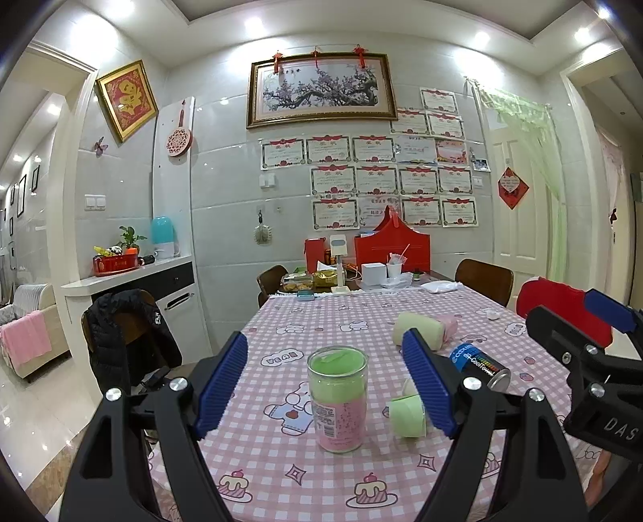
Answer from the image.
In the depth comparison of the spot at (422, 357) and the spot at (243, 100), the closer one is the spot at (422, 357).
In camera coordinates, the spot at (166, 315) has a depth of 1.19 meters.
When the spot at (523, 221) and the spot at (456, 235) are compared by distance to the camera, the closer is the spot at (456, 235).
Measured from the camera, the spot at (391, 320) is 0.69 meters away.
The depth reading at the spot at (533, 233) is 1.74 meters.
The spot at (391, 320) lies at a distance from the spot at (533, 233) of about 2.16 meters.
